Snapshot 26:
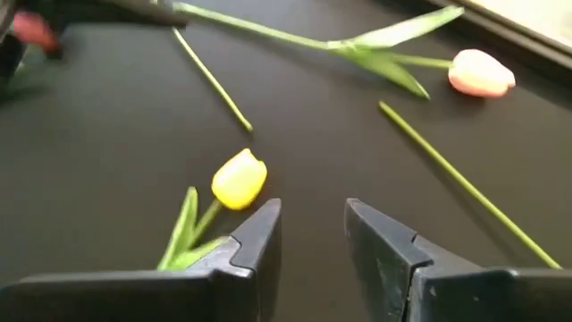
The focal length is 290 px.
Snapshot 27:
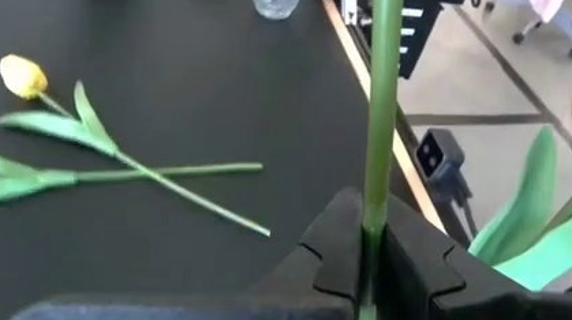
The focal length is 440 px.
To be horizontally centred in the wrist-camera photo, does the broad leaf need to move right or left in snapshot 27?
Right
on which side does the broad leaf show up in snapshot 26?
Right
